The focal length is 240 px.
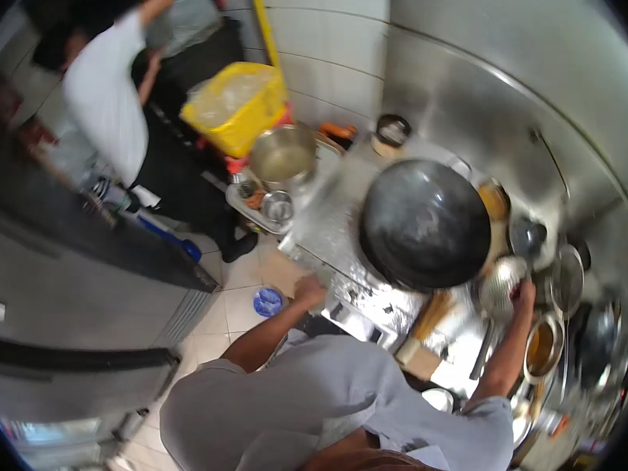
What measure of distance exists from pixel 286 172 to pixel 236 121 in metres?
0.301

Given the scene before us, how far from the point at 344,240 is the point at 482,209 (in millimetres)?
536

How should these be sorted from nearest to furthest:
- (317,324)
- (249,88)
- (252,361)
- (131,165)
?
(252,361) < (131,165) < (249,88) < (317,324)

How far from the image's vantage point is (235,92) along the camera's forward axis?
81.2cm

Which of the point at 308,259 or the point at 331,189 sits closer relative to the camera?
the point at 308,259

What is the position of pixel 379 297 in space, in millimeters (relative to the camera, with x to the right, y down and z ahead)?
(225, 213, 793)

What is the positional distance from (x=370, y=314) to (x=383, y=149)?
63.2cm

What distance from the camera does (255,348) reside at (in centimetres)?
45.6

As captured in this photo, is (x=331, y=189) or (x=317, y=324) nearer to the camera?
(x=331, y=189)

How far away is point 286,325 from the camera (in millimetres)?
529

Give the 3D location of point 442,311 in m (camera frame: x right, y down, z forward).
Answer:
(0.438, 0.264, 0.710)

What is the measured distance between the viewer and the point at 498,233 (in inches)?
29.38

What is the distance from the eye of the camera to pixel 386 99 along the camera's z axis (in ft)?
2.947

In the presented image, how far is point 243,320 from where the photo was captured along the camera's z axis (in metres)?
1.480

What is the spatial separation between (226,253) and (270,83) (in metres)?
1.134

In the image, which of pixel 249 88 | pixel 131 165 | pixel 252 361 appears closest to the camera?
pixel 252 361

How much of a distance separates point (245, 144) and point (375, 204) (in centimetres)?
62.7

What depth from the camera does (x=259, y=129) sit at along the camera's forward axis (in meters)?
0.955

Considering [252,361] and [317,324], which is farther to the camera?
[317,324]

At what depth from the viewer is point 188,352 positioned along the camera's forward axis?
132.7cm

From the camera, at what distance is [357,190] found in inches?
36.78

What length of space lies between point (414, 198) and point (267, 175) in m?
0.608

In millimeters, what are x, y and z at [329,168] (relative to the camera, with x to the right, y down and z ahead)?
(62, -272, 951)
